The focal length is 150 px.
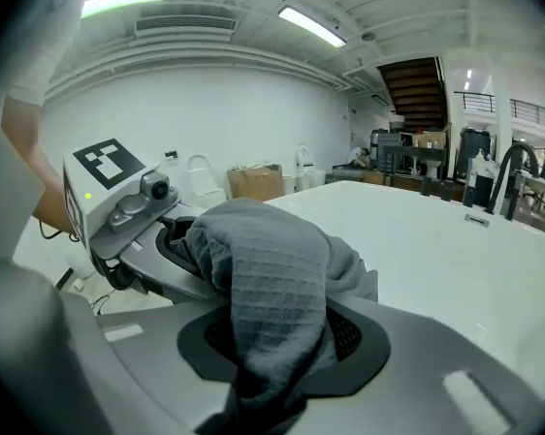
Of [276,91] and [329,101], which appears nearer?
[276,91]

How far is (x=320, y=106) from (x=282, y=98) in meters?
1.074

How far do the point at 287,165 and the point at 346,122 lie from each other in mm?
2472

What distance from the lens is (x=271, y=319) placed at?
63 millimetres

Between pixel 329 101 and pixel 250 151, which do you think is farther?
pixel 329 101

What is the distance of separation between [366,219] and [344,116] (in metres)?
4.076

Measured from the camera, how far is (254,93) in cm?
204.9

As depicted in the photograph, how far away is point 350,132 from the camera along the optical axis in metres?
3.529

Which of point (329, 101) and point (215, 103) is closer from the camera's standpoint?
point (215, 103)

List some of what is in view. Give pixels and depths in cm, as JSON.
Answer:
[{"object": "waffle-textured cloth", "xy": [266, 264], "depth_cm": 6.6}]

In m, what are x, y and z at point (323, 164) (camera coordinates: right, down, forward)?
(1.213, -1.293, 3.285)

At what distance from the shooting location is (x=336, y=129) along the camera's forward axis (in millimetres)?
3212

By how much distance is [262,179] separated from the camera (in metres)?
1.778

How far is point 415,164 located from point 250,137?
2.760 m

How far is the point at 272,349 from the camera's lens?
63 millimetres

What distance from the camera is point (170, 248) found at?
115 mm

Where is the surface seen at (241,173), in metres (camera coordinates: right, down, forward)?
(-0.379, -0.534, 1.759)

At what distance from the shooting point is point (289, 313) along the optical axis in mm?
63
